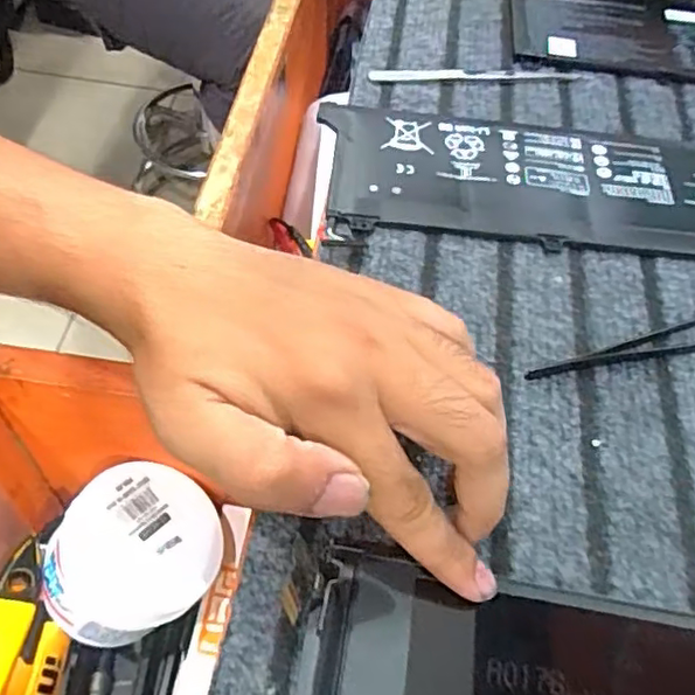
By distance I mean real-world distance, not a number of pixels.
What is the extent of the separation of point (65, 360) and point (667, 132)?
0.357 meters

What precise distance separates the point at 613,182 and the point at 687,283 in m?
0.069

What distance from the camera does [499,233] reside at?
0.349 meters

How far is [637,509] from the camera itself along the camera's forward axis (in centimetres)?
27.2

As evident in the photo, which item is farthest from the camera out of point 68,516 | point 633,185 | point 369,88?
point 369,88

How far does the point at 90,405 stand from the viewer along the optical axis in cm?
32.8

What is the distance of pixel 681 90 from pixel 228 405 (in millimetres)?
380

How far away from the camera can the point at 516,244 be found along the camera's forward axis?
346 millimetres

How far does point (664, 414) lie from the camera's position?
0.980 feet

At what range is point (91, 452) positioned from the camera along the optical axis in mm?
376

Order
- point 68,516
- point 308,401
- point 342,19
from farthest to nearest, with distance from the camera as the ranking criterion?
1. point 342,19
2. point 68,516
3. point 308,401

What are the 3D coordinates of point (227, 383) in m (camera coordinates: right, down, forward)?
(-0.035, 0.011, 0.204)

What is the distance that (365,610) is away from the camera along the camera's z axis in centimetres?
23.6

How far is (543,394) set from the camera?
29.8cm

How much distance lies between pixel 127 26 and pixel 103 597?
2.991ft

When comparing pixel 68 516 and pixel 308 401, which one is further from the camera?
pixel 68 516

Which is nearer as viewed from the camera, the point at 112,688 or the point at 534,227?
the point at 534,227

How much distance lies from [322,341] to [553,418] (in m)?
0.126

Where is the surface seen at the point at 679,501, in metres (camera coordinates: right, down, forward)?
(0.130, 0.060, 0.276)

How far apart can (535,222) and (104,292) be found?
21.7 cm

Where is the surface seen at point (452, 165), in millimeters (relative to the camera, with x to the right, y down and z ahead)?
(56, -97, 369)

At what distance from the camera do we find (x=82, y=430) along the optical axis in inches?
13.89

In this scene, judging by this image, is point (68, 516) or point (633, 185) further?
point (633, 185)
